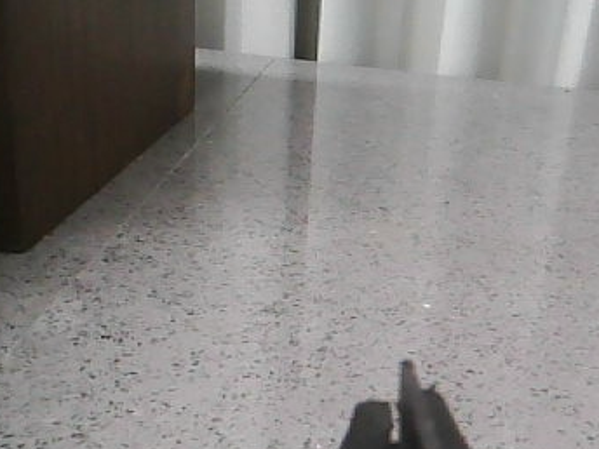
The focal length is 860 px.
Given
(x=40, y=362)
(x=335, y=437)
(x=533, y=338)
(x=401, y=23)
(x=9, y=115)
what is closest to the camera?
(x=335, y=437)

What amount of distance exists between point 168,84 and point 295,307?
24.4 cm

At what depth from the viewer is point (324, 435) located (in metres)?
0.275

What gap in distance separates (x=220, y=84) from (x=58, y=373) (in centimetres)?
42.3

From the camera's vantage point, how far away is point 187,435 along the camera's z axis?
10.78 inches

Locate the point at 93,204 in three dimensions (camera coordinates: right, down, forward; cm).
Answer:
(-10.2, -1.0, 44.3)

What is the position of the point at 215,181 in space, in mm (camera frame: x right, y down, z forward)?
(-46, -24, 484)

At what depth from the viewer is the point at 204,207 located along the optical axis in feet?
1.469

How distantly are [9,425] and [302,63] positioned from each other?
56.4 cm

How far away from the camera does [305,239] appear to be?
0.418m

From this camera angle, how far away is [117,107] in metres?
0.470

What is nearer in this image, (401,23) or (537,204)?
(537,204)

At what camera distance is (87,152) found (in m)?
0.439

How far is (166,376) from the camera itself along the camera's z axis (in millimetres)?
303

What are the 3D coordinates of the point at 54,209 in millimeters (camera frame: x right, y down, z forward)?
(-112, -7, 411)

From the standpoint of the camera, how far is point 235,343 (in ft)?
1.070

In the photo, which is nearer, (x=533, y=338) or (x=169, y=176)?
(x=533, y=338)

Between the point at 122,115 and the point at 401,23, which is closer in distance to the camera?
the point at 122,115

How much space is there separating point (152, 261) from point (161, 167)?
0.405ft

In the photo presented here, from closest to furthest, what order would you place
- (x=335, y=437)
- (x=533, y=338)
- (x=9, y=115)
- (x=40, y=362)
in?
(x=335, y=437) → (x=40, y=362) → (x=533, y=338) → (x=9, y=115)

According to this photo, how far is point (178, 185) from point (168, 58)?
0.352 feet

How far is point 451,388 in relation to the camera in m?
0.303

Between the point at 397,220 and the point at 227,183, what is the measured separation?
10.0cm
